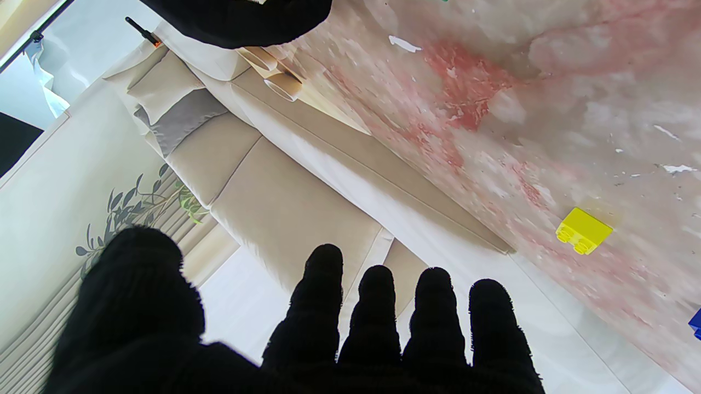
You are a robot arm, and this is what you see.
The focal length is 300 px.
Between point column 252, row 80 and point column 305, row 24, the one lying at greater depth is point column 252, row 80.
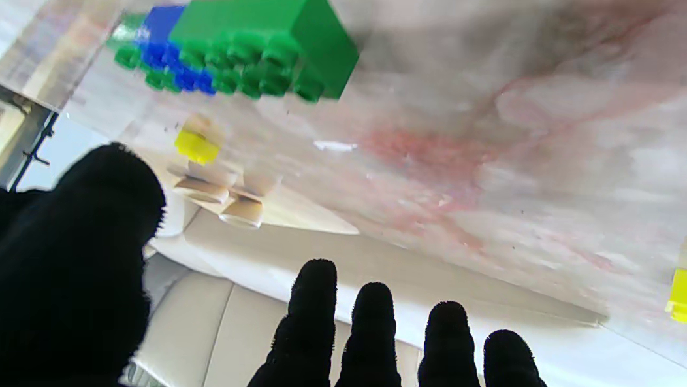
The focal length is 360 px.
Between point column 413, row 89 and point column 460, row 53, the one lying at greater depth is point column 413, row 89.
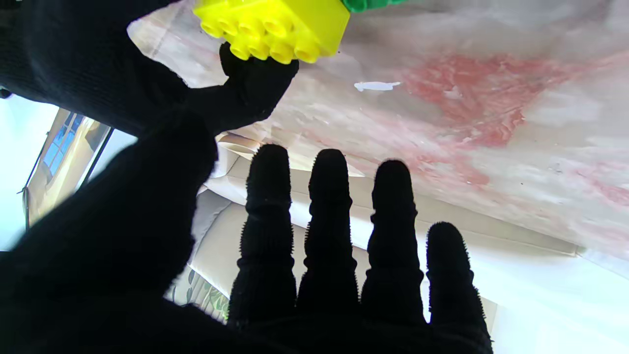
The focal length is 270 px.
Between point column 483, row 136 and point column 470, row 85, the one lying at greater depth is point column 483, row 136.
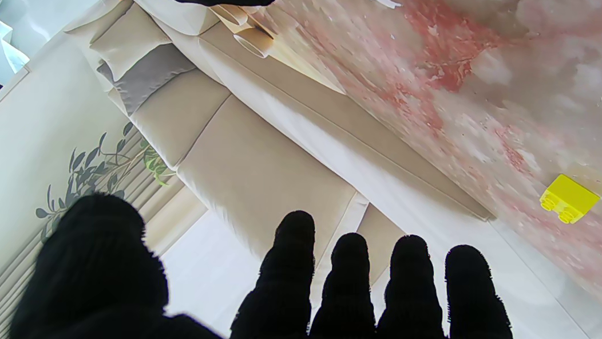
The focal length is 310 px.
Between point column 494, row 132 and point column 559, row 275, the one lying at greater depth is point column 559, row 275.
